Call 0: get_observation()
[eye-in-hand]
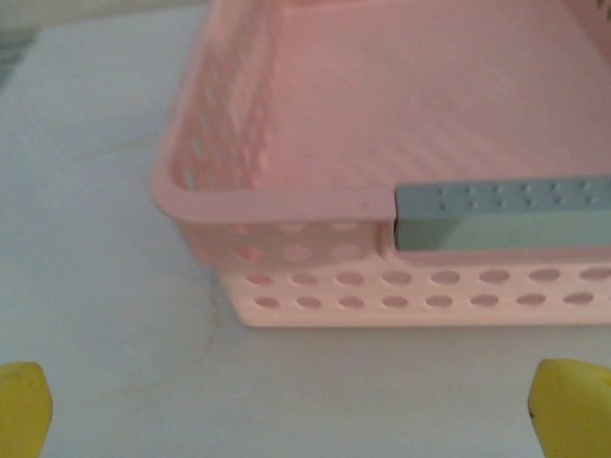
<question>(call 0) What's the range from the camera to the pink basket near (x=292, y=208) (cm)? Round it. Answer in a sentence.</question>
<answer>I'd say 12 centimeters.</answer>
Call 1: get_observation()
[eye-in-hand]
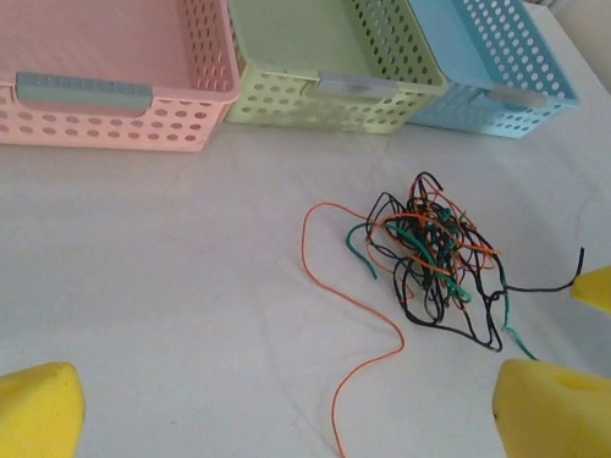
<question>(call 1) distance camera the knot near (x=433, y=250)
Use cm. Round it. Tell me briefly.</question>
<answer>Depth: 43 centimeters.</answer>
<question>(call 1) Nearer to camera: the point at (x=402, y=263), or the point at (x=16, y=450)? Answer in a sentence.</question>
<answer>That's the point at (x=16, y=450).</answer>
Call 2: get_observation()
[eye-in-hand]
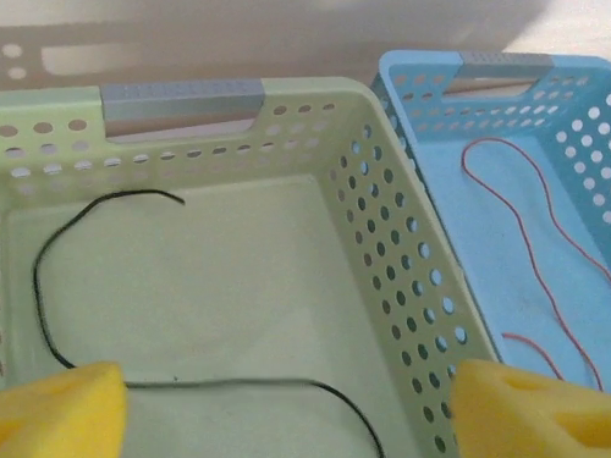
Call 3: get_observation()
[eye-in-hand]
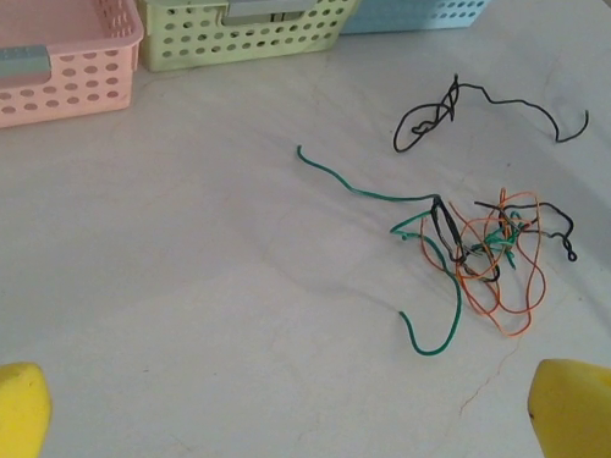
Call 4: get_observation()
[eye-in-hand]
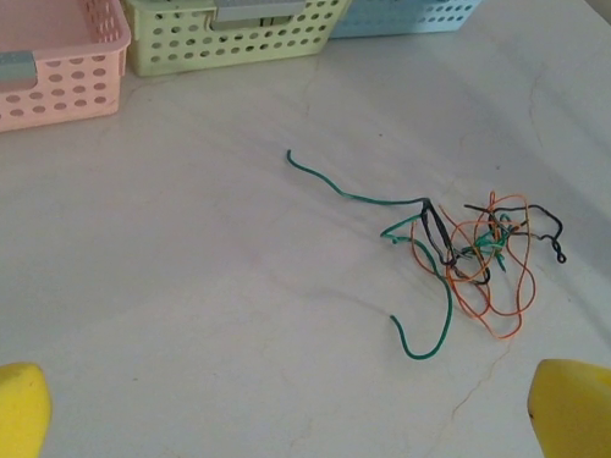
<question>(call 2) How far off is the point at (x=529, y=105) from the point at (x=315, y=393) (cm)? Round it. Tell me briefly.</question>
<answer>~27 centimeters</answer>
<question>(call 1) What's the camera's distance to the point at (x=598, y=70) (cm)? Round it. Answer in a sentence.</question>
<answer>That's 84 centimeters.</answer>
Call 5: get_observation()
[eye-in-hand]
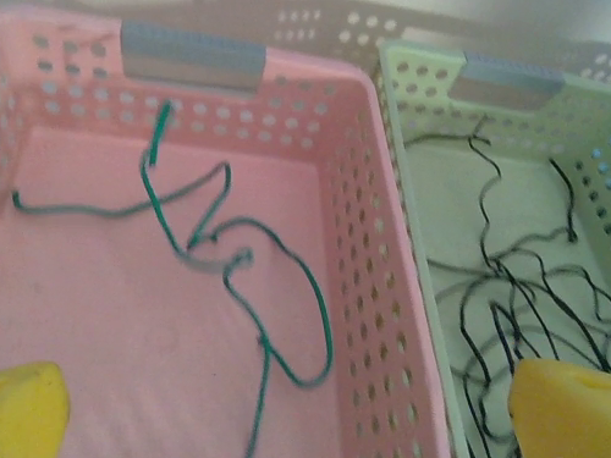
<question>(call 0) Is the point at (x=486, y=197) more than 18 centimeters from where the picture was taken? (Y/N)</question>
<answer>N</answer>
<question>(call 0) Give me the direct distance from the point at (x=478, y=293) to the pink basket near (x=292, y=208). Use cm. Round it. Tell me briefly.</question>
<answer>Roughly 7 centimeters in a straight line.</answer>
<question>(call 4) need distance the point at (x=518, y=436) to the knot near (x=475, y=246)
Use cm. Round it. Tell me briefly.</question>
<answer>About 15 centimeters apart.</answer>
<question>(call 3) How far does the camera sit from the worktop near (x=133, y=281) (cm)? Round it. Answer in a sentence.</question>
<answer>It's about 32 centimeters away.</answer>
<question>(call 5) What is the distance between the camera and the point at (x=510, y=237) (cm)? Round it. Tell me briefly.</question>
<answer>Somewhere near 36 centimeters.</answer>
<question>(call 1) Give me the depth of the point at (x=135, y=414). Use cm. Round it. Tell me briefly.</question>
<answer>Roughly 29 centimeters.</answer>
